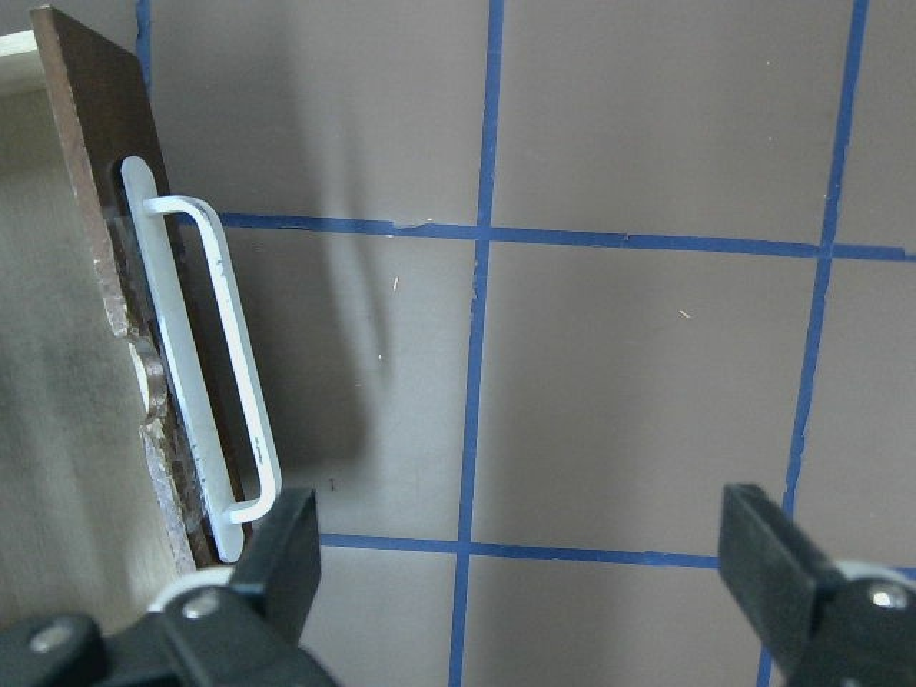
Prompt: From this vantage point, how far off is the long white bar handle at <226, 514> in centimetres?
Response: It's roughly 33.8 cm from the lens.

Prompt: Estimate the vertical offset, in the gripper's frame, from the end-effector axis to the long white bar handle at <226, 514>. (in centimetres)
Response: You need 8.5 cm down.

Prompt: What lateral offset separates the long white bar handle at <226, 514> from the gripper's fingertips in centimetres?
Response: Just about 13.8 cm to the left.

